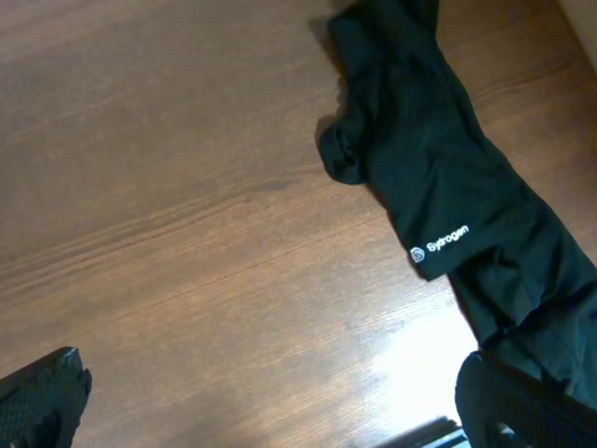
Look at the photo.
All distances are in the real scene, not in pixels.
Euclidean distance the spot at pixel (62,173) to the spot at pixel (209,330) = 10.0 inches.
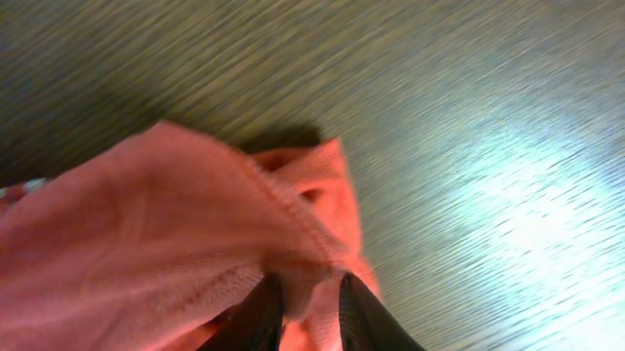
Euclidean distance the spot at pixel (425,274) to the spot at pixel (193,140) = 4.8 inches.
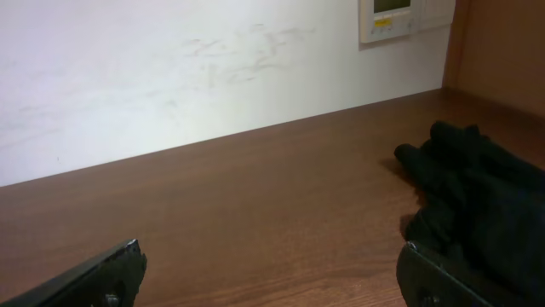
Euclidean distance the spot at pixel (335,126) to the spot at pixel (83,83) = 20.0 inches.
